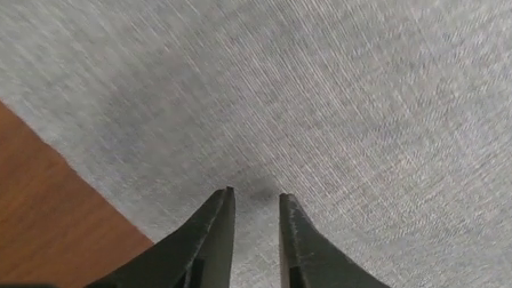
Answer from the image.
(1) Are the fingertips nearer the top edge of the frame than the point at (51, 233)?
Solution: yes
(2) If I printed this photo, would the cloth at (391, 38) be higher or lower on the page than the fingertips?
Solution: higher
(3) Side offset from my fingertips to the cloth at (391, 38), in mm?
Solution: right: 45
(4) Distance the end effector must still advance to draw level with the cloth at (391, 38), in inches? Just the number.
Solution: 1.6
